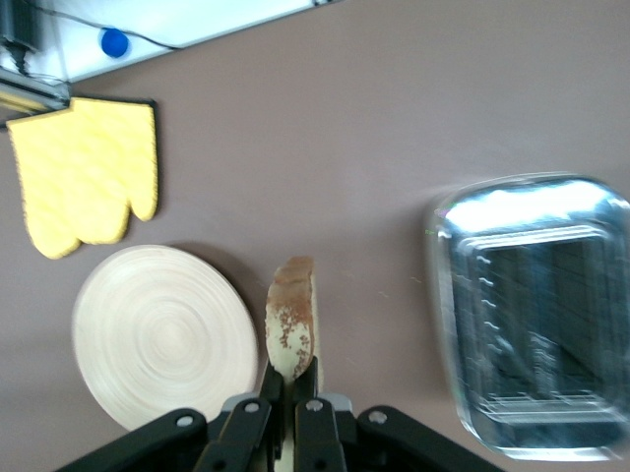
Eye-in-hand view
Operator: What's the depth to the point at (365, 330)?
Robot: Approximately 53.8 cm
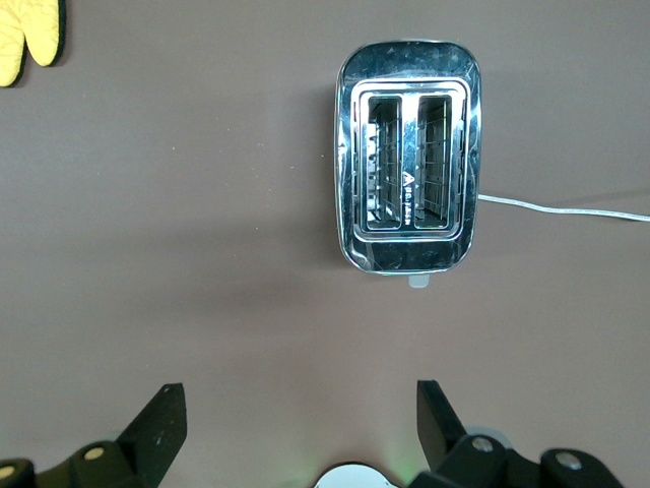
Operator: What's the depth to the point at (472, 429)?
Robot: Approximately 68.4 cm
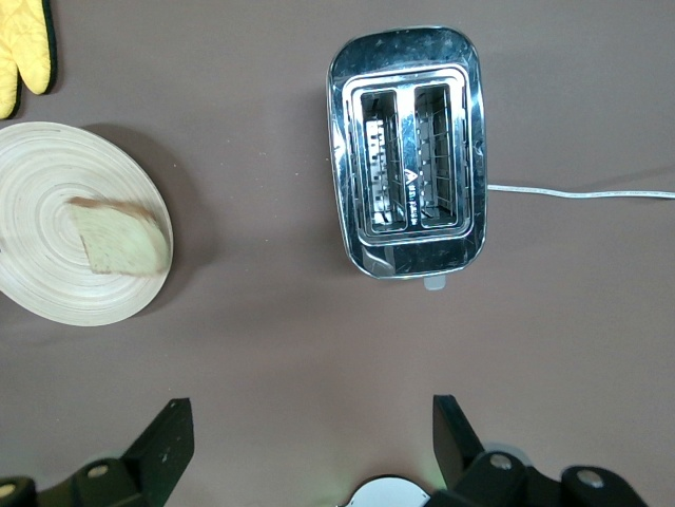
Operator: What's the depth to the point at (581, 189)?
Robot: Approximately 58.4 cm
